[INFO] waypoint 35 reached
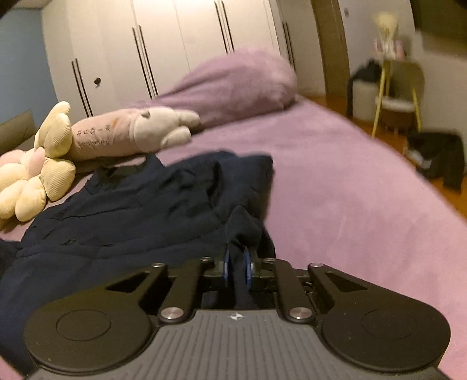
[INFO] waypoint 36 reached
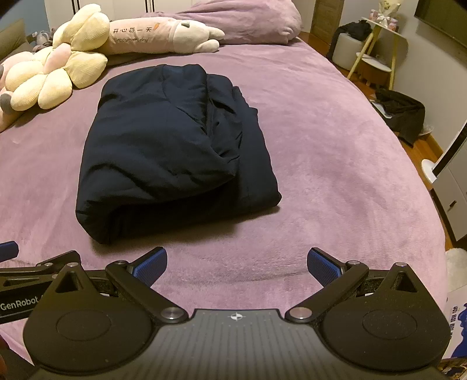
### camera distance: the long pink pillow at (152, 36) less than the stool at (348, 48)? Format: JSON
{"value": true}

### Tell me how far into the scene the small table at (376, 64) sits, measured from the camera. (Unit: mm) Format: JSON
{"value_mm": 1435}

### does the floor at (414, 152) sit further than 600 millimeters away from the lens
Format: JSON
{"value": true}

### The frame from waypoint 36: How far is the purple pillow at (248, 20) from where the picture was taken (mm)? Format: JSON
{"value_mm": 647}

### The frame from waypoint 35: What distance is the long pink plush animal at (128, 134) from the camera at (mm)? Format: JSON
{"value_mm": 567}

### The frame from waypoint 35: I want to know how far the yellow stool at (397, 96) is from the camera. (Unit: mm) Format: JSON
{"value_mm": 1447}

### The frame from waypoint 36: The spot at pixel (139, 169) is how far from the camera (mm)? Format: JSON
{"value_mm": 219}

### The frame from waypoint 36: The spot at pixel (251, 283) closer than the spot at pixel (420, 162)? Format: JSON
{"value": true}

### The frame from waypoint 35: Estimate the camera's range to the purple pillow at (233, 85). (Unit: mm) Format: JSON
{"value_mm": 618}

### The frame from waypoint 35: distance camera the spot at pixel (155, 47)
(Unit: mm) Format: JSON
{"value_mm": 1536}

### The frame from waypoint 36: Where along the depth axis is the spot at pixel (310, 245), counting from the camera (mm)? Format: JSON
{"value_mm": 267}

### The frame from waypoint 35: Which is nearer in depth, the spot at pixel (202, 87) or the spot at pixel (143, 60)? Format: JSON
{"value": "spot at pixel (202, 87)"}

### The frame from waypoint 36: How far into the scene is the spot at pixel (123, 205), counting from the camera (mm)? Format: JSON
{"value_mm": 221}

